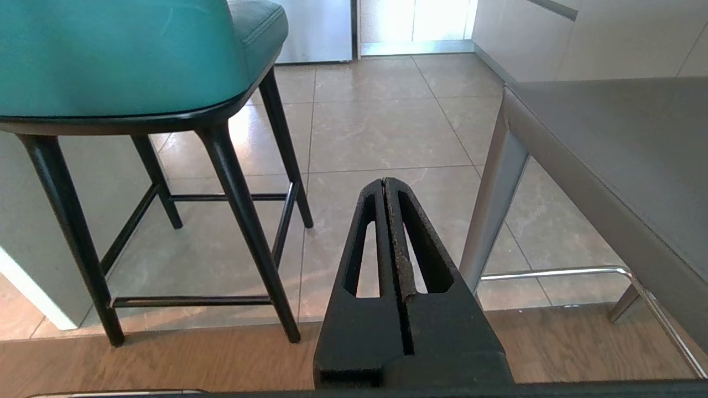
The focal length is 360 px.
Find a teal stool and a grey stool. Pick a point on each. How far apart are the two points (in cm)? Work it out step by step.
Teal stool: at (127, 55), depth ~ 38.7 cm
Grey stool: at (614, 144), depth ~ 33.9 cm
Gap in the image plane ~ 51.1 cm
Depth gap = 38.7 - 33.9 = 4.8 cm
Straight-line distance = sqrt(gap in the image plane**2 + depth gap**2) = sqrt(51.1**2 + 4.8**2) = 51.3 cm
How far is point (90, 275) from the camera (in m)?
0.679
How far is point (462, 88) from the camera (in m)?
1.888
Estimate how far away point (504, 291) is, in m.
0.907
